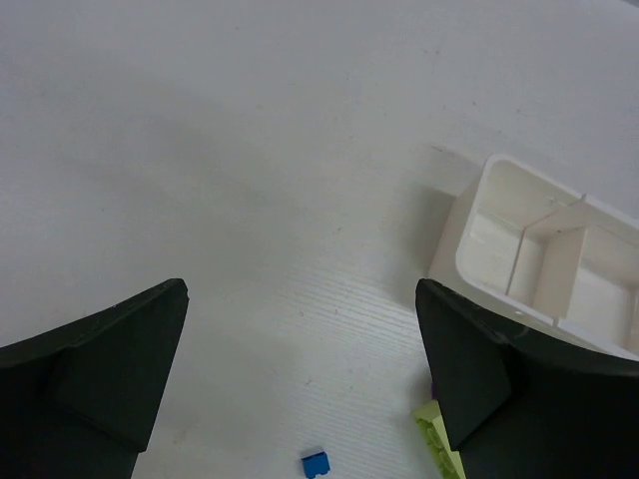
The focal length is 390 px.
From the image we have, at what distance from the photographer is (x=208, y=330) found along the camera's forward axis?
25.2 centimetres

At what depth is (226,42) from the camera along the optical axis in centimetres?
31.2

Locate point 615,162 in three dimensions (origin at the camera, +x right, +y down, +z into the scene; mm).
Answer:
(274, -77, 360)

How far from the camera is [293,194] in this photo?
28.8 cm

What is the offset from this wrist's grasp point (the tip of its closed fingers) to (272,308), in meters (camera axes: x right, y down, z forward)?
(-0.028, 0.027, 0.114)

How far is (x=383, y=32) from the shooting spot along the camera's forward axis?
0.347m

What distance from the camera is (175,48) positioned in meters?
0.301

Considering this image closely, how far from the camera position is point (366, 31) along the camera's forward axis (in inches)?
13.52

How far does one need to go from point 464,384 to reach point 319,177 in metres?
0.215

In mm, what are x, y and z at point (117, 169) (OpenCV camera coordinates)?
(-141, -52, 268)

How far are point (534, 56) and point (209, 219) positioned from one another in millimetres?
347

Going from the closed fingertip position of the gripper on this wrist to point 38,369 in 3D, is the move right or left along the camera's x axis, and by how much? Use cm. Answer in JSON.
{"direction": "left", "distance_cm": 4.6}

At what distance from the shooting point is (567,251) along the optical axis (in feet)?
0.940

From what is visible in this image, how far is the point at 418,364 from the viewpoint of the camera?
0.894ft

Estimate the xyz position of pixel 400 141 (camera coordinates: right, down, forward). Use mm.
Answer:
(65, -85, 319)

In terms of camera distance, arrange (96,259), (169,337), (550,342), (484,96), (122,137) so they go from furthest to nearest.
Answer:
(484,96), (122,137), (96,259), (169,337), (550,342)

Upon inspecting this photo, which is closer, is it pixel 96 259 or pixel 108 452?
pixel 108 452

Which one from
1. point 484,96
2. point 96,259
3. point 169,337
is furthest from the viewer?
point 484,96

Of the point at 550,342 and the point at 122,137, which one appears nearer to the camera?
the point at 550,342

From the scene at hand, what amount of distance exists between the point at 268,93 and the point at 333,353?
0.204 metres

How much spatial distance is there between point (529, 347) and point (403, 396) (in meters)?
0.201

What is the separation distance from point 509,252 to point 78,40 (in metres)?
0.367

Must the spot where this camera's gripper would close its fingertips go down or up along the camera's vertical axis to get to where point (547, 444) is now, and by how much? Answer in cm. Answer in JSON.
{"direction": "down", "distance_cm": 1.9}

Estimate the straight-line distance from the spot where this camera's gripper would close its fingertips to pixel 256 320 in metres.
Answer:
0.121

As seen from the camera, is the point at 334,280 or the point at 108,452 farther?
the point at 334,280

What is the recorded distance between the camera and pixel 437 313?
0.127m

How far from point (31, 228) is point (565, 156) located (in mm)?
425
